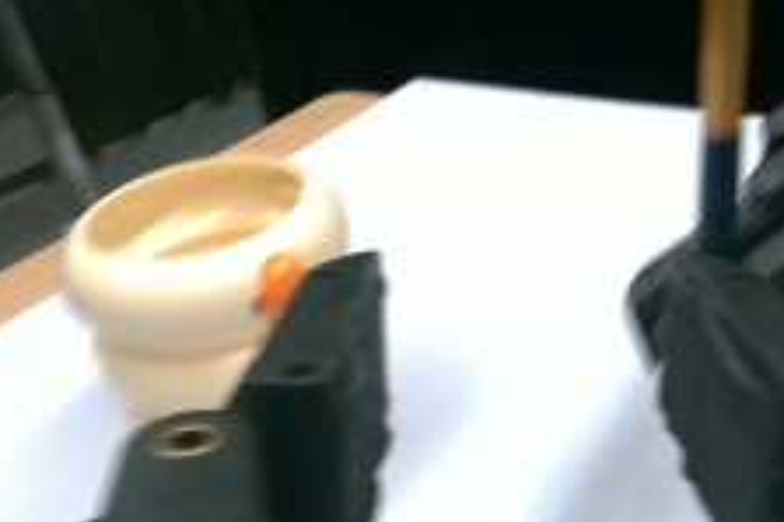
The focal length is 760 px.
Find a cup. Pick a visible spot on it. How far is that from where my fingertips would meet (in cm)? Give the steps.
Where the fingertips would meet: at (544, 360), depth ≈ 11.2 cm
Cup: at (190, 278), depth ≈ 24.0 cm
Forward = object depth − fingertip depth = 24.0 − 11.2 = 12.8 cm
Right of the fingertips ≈ -10.0 cm
Down from the fingertips ≈ -2.4 cm
Total distance = √(forward² + right² + down²) = √(12.8² + (-10.0)² + (-2.4)²) = 16.4 cm
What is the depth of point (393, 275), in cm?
41.9
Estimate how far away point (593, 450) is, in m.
0.30
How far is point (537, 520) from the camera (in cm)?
27.6
